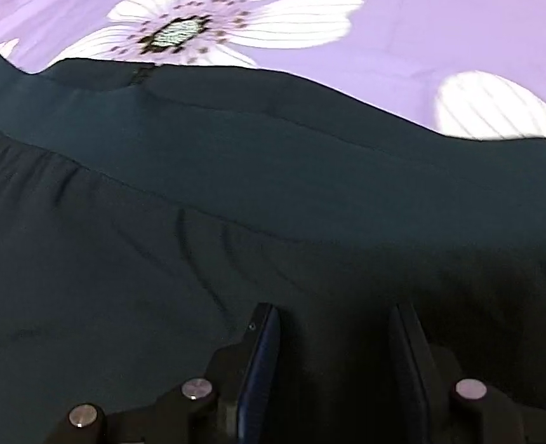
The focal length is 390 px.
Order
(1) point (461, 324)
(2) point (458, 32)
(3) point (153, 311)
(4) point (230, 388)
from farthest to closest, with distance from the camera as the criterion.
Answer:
1. (2) point (458, 32)
2. (3) point (153, 311)
3. (1) point (461, 324)
4. (4) point (230, 388)

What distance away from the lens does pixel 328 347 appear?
110 millimetres

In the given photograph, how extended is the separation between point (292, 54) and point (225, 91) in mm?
65

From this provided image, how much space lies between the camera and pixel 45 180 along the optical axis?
0.160 metres

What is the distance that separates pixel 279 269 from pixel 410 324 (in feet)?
0.152

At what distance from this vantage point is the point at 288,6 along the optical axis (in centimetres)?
23.3

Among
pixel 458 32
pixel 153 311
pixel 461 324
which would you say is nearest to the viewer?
pixel 461 324

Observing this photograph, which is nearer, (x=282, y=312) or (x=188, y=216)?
(x=282, y=312)

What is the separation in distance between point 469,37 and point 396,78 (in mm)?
63

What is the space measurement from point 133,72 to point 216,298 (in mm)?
136

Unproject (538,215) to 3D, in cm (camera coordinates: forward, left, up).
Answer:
(10.7, -8.7, 0.2)

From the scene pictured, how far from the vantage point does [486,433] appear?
0.055 m

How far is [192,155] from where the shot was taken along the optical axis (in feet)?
0.484

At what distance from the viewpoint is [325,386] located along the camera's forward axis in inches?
4.16

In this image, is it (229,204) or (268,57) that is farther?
(268,57)

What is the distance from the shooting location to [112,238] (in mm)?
141

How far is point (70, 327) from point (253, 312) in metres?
0.075

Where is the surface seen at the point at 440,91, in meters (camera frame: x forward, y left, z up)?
(0.172, -0.081, 0.065)

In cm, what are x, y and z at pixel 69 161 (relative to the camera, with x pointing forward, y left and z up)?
(16.2, 9.5, 2.7)

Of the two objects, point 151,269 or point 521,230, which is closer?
point 521,230

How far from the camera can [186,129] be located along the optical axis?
153 mm

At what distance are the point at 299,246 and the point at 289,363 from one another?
0.038 meters

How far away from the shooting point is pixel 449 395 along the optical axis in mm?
69
